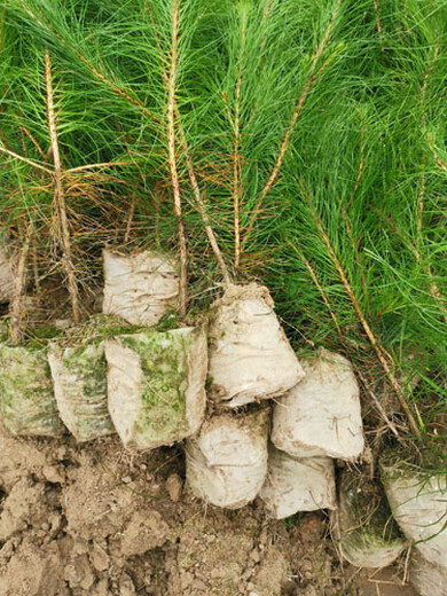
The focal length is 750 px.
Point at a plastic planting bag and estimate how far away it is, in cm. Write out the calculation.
Location: (249, 349)
Edge pixels: (240, 285), (256, 399)
Size in the image = √((256 - 240)² + (399 - 285)²) = 115 px
True size ≈ 12.3 cm
Depth = focal length · true size / size in the image = 750 · 12.3 / 115 = 80.2 cm
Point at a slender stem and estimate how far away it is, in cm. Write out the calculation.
Location: (61, 194)
Edge pixels: (45, 52), (75, 322)
Size in the image = √((75 - 45)² + (322 - 52)²) = 272 px
True size ≈ 29.3 cm
Depth = focal length · true size / size in the image = 750 · 29.3 / 272 = 80.8 cm
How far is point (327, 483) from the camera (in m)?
0.889
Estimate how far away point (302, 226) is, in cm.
82.8
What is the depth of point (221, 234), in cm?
85.3
